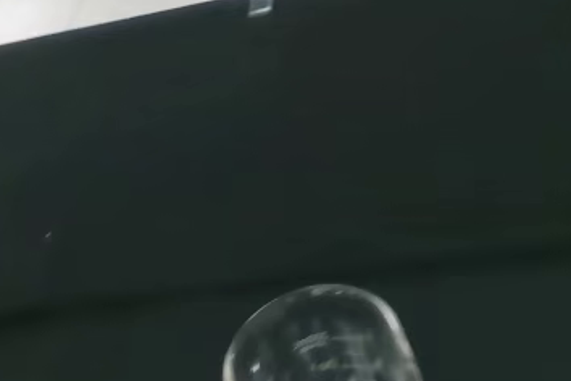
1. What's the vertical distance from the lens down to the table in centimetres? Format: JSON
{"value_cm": 37.0}
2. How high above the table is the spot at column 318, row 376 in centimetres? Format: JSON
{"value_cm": 4.8}
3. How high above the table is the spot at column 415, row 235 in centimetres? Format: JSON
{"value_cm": 0.0}
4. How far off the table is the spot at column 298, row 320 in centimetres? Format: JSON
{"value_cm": 8.0}
